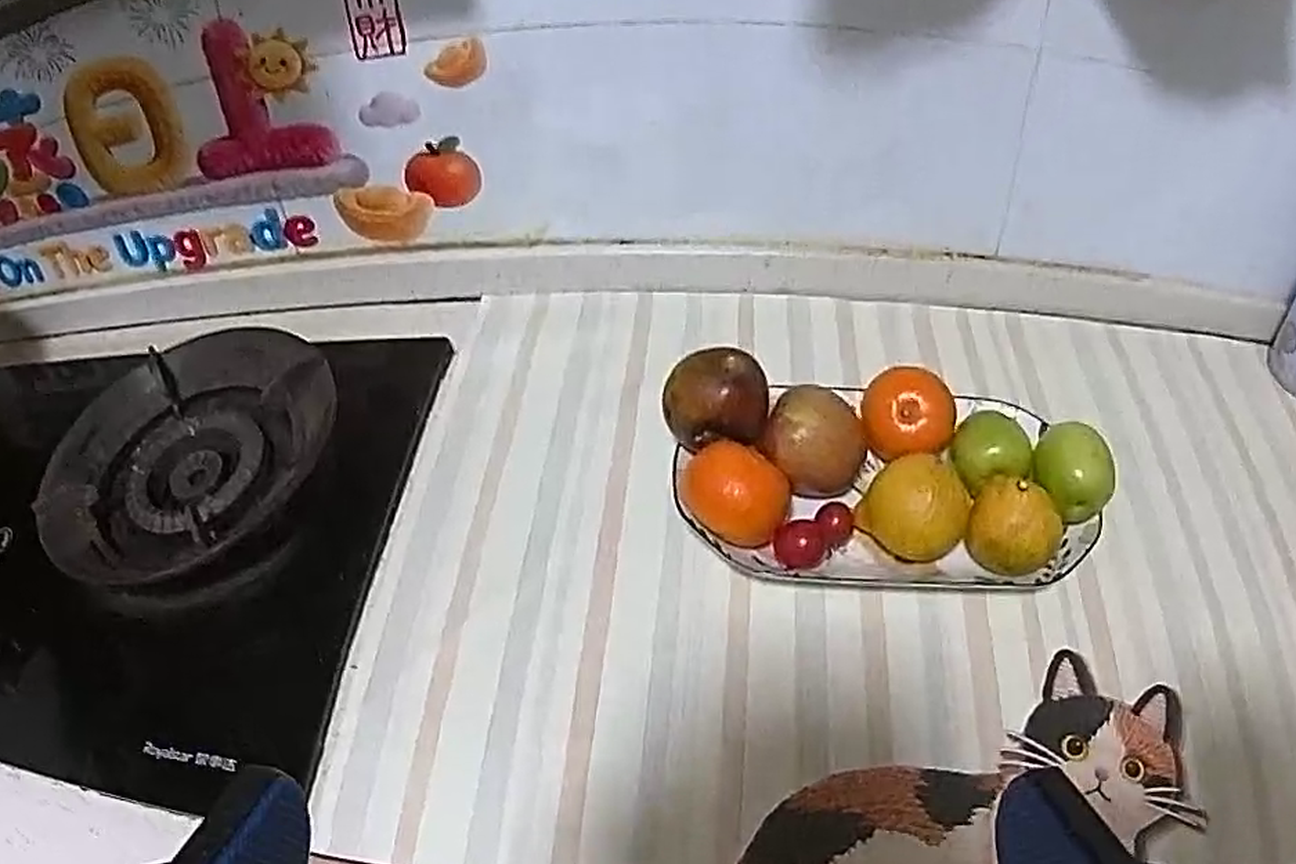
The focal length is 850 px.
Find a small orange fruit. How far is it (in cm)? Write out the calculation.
Pixel: (729, 488)
Edge pixels: (692, 459), (777, 527)
Size in pixels = sqrt((777 - 692)^2 + (527 - 459)^2) = 109 px
Real size ≈ 6.3 cm
Distance from the camera = focal length * real size / size in pixels = 850 * 6.3 / 109 = 49.1 cm
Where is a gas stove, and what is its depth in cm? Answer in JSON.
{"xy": [115, 588], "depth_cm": 51.8}
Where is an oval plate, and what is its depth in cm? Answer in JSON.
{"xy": [861, 563], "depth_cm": 50.2}
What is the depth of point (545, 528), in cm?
54.3
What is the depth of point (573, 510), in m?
0.55
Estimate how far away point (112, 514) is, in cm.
53.7
